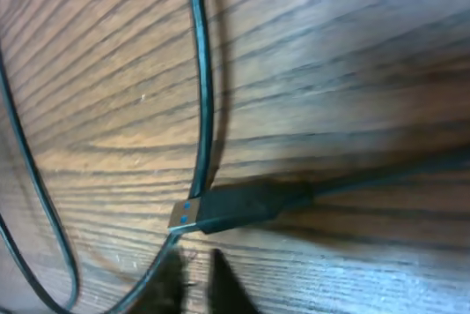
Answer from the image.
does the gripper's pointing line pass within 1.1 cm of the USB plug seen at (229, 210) No.
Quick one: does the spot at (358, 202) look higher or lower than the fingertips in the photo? Higher.
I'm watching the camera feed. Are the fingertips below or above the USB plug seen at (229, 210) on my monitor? Below.
